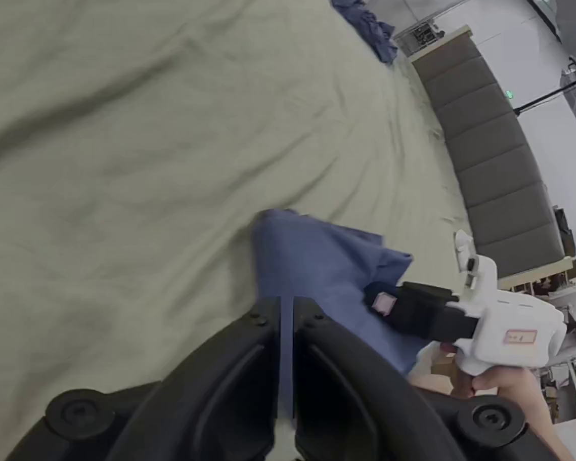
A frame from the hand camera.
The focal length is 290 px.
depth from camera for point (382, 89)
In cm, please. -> 62.4
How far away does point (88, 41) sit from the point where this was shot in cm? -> 14.5
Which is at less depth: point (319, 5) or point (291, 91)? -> point (291, 91)
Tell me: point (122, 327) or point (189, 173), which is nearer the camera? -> point (122, 327)
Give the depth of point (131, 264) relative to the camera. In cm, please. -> 15.3
